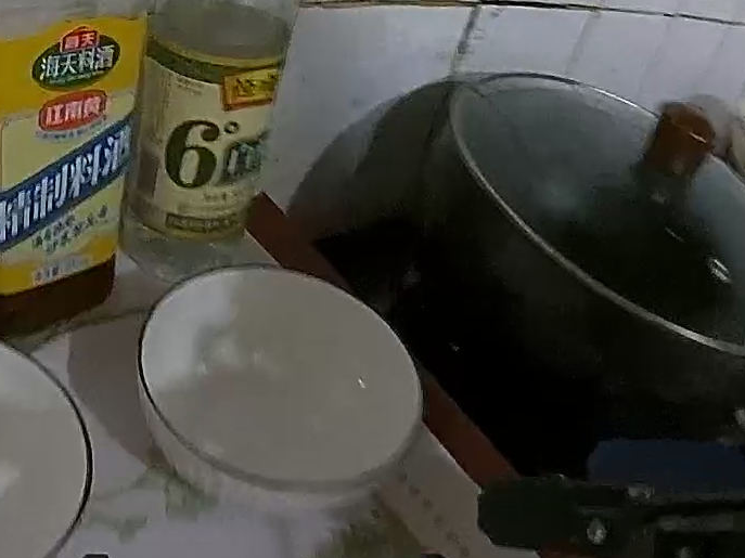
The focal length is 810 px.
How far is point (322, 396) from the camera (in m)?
0.37
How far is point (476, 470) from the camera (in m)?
0.40
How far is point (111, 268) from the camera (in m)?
0.40
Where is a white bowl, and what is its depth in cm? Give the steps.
Location: (280, 396)
Edge pixels: (140, 388), (420, 388)
Apparent span = 420 - 140 = 280 px
Actual span ~ 11.9 cm
Distance = focal length * actual span / apparent span = 810 * 11.9 / 280 = 34.4 cm
